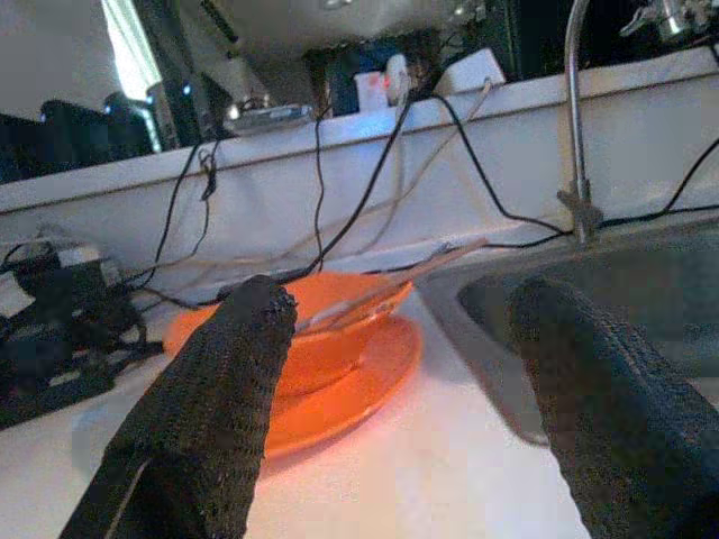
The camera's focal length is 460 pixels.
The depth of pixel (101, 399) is 42.5 cm.
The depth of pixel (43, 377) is 41.3 cm.
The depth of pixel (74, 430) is 36.9 cm.
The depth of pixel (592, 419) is 7.2 cm.
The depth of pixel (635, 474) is 6.3 cm.
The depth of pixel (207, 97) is 68.1 cm.
